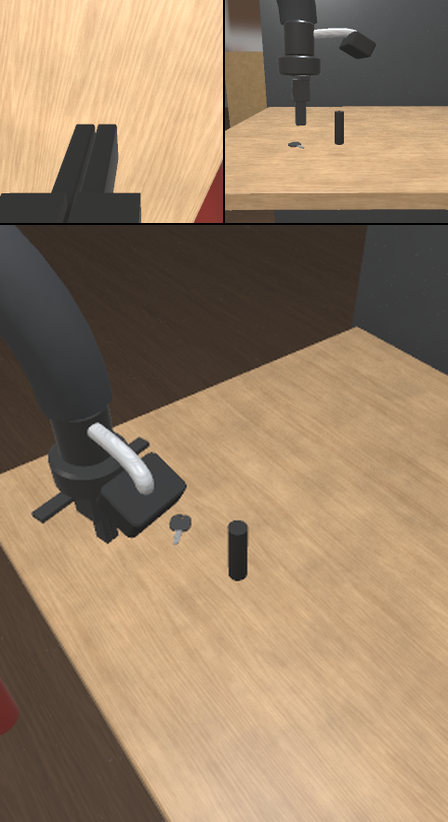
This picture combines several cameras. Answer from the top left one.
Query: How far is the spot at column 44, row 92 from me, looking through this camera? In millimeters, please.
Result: 229 millimeters.
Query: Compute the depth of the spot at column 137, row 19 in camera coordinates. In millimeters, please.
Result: 197 millimeters.
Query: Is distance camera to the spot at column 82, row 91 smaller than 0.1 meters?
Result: No.
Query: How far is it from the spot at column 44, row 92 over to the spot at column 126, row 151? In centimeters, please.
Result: 6.5 centimeters.
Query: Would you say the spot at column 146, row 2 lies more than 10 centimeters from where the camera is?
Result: Yes.
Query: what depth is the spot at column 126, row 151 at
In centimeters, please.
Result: 24.6 centimeters.
